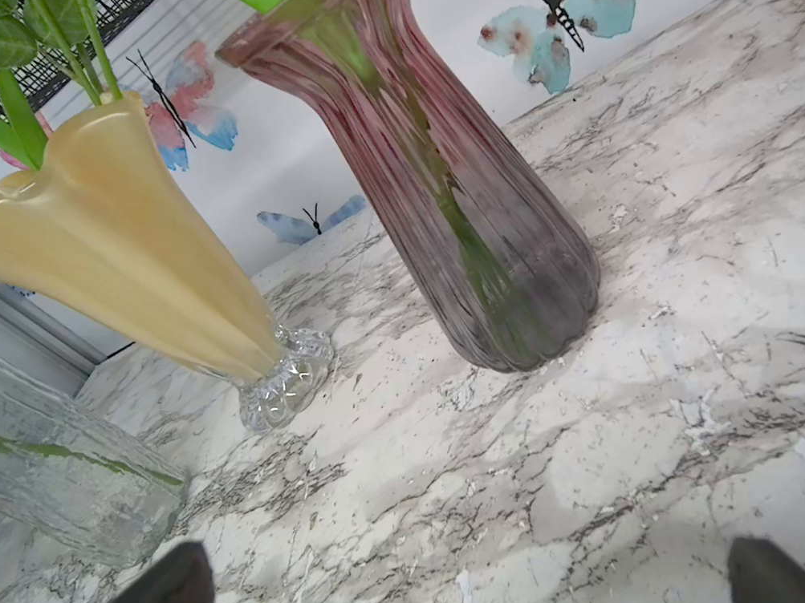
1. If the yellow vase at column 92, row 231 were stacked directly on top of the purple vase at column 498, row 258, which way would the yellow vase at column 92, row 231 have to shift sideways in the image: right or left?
right
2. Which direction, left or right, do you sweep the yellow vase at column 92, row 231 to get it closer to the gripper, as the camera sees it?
right
